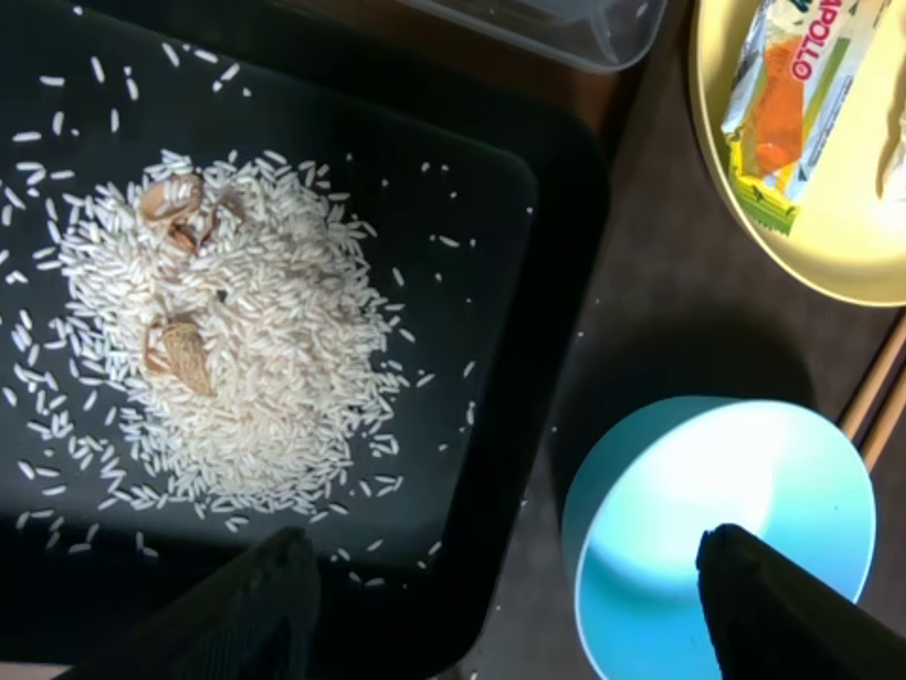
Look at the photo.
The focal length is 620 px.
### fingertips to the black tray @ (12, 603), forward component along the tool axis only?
roughly 5.6 cm

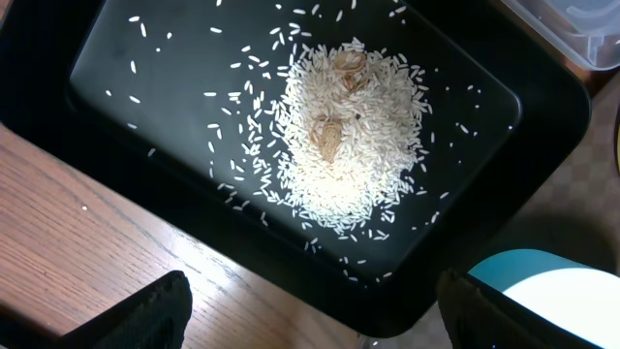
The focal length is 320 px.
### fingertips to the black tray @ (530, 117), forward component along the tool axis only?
roughly 12.3 cm

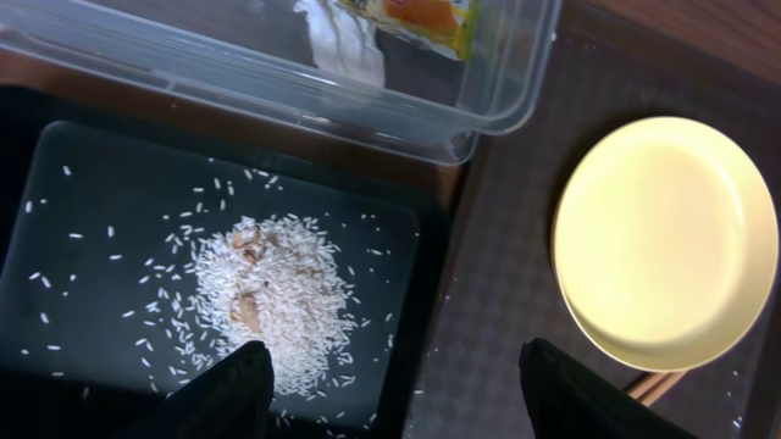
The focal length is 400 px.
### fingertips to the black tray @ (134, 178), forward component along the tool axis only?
roughly 16.6 cm

